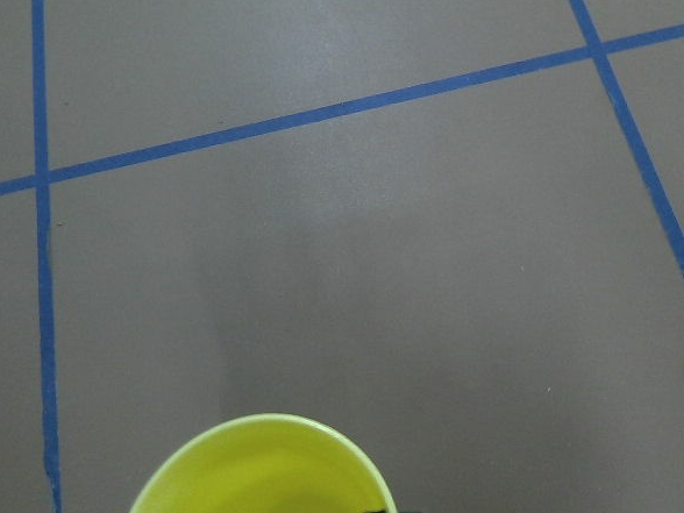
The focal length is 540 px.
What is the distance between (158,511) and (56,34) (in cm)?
38.9

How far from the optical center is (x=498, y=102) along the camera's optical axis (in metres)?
0.370

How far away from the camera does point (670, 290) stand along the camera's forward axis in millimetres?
327

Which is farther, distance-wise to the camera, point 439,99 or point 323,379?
point 439,99

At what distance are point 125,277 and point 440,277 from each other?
20.8 centimetres

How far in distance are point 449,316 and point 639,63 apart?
0.224 m

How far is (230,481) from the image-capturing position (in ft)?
0.643

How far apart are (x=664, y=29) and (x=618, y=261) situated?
0.177 meters

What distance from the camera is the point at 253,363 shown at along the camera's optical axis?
0.337m

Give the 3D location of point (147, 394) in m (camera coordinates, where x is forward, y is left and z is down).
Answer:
(0.337, 0.122, 0.087)

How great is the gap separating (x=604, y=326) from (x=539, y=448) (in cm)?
8.4

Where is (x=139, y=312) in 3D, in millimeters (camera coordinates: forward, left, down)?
(352, 133, 36)

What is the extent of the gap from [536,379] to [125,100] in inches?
13.53

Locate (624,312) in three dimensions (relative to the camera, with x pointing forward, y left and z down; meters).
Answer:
(0.326, -0.172, 0.034)

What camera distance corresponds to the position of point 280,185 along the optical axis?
0.368m

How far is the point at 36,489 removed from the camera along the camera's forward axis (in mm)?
328

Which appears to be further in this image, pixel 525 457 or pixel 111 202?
pixel 111 202

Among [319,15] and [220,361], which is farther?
[319,15]

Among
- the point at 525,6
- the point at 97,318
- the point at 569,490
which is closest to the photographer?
the point at 569,490

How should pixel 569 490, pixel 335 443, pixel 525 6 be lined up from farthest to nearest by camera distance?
pixel 525 6 > pixel 569 490 > pixel 335 443

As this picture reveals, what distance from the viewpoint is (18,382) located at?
347 mm

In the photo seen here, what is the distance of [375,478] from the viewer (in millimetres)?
162

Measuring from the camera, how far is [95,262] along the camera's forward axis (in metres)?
0.365
